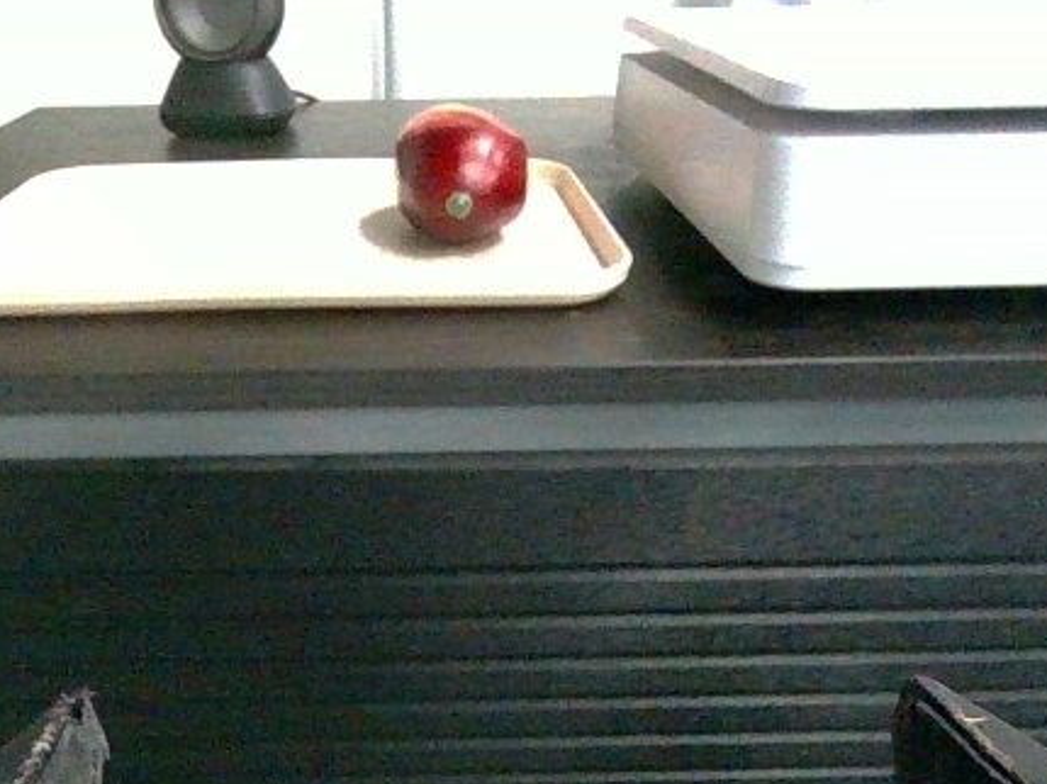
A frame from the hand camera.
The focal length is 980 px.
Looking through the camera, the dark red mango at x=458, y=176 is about 42.5cm away.
